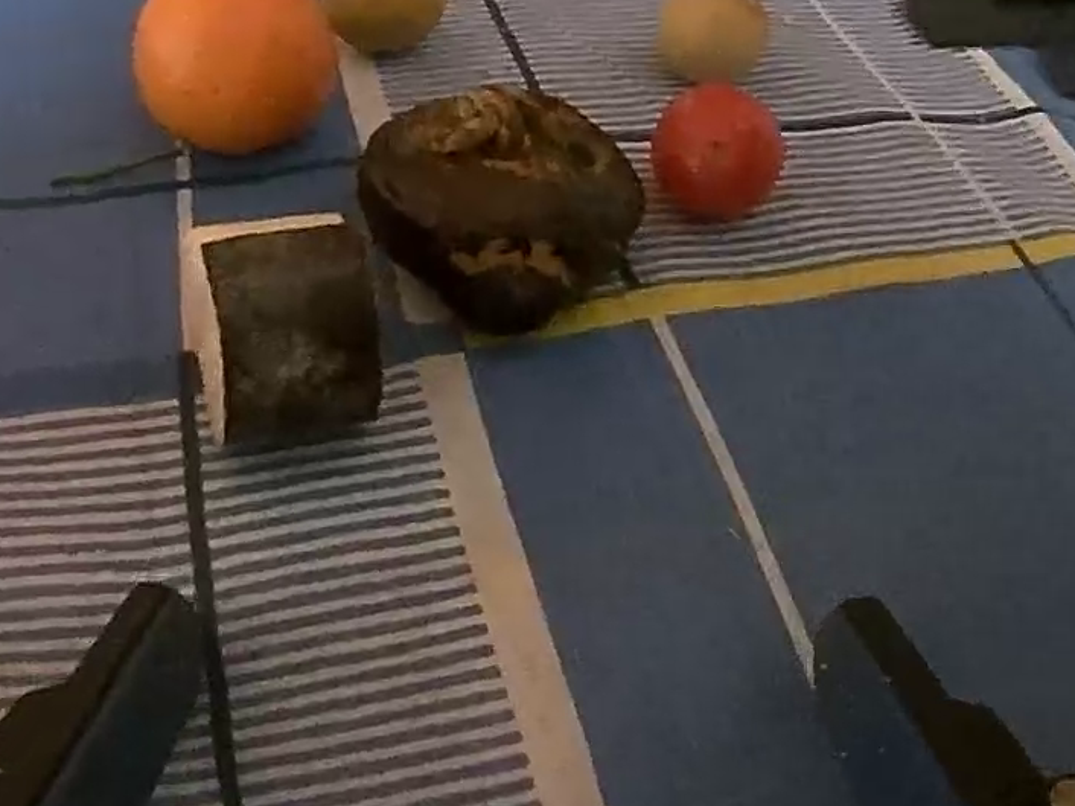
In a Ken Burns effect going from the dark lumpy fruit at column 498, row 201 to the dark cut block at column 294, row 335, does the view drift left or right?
left

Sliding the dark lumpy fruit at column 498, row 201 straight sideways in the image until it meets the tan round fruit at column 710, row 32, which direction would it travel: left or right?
right

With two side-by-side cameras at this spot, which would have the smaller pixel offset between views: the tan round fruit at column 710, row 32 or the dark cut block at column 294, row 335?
the tan round fruit

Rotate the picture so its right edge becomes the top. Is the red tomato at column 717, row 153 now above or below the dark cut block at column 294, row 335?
above

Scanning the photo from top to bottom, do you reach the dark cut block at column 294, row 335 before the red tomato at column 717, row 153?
no

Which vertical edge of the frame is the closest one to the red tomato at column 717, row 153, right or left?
right

